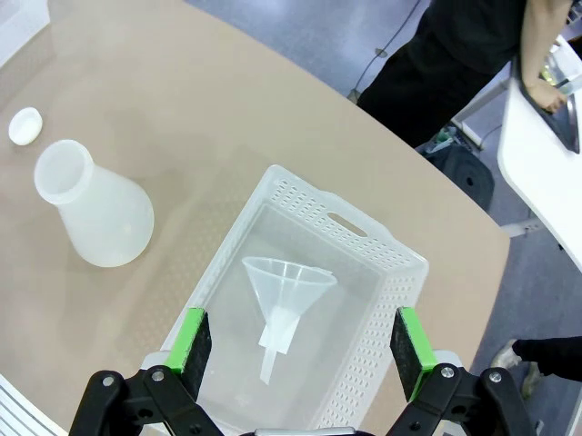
### Let me know the depth of the point at (260, 278).
A: 14.8 inches
B: 48.6 inches
C: 8.2 inches
D: 26.8 inches
A

### What depth does the camera see the point at (159, 93) at?
A: 23.8 inches
B: 15.5 inches
B

### The point at (529, 44) closer than the point at (54, 193)?
A: No
B: Yes
A

### Is it the case that the point at (168, 79) is closer to the camera than the point at (514, 193)?
A: No
B: Yes
B

### Tell me how far into the scene the point at (551, 269) sits, measured from the camera.
A: 142.2 inches
B: 66.4 inches
C: 304.2 inches
B

### Quick check: how far is the point at (168, 79) from the point at (514, 193)?
A: 42.3 inches
B: 80.2 inches
B

